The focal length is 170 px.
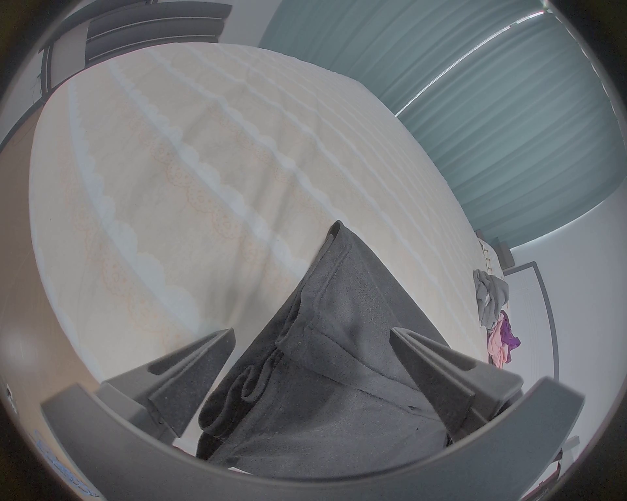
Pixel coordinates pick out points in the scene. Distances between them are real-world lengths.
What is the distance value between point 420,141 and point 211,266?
1.56 meters

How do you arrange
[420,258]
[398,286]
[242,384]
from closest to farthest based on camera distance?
1. [242,384]
2. [398,286]
3. [420,258]

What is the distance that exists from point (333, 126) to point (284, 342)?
32.7 centimetres

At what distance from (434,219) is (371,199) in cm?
27.7

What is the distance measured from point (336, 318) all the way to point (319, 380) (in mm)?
50

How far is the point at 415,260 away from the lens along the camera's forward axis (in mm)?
242

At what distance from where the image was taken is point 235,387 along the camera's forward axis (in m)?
0.08

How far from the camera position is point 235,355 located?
89 millimetres

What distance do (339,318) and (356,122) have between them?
1.377 feet

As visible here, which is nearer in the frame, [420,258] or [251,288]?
[251,288]

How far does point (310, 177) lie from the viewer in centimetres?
17.6

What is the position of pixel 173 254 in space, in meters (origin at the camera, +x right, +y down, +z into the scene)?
(-0.087, 0.002, 0.088)

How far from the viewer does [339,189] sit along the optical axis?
19.6 centimetres

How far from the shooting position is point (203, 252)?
99 millimetres

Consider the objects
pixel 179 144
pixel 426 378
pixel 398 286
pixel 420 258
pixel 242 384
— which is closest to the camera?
pixel 426 378

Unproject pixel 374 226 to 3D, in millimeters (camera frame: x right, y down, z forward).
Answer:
(79, -31, 209)

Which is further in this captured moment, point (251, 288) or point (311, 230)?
point (311, 230)

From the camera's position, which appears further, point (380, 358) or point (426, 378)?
point (380, 358)

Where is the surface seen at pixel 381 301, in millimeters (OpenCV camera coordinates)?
(67, 50, 156)

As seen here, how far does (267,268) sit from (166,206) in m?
0.09

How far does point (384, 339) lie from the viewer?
14.4 centimetres

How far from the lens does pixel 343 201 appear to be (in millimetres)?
192

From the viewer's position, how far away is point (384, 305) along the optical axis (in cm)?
15.7
